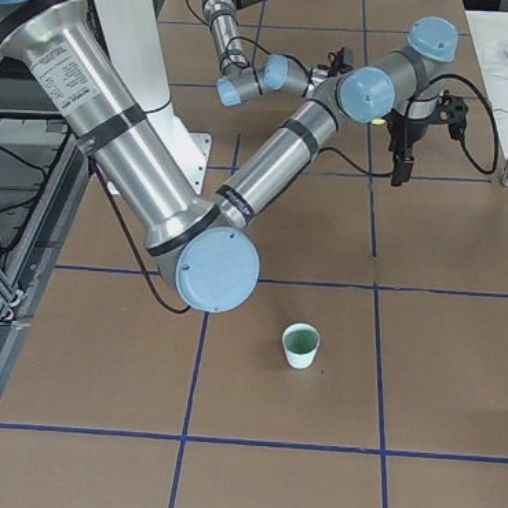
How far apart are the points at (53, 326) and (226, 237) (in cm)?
69.9
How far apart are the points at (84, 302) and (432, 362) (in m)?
0.819
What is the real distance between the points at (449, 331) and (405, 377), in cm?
16.8
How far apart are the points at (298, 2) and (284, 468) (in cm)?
187.2
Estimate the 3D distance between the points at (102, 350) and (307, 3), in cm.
167.9
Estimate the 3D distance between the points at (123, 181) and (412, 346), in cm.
75.6
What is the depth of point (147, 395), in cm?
107.0
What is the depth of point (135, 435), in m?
1.025
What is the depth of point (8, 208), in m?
2.380
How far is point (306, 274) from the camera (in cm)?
126.2
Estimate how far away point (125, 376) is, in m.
1.101
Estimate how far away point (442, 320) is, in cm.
118.7
